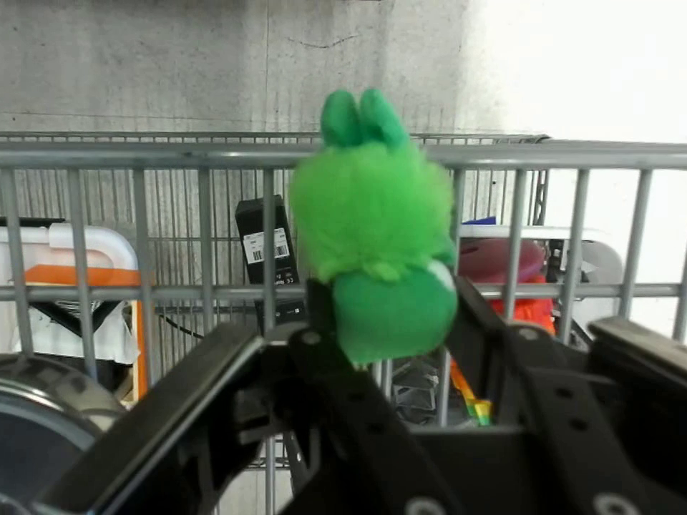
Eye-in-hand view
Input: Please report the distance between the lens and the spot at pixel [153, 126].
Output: 835 mm.
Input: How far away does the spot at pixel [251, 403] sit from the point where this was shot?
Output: 102 mm.
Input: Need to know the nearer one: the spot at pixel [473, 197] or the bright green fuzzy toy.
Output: The bright green fuzzy toy.
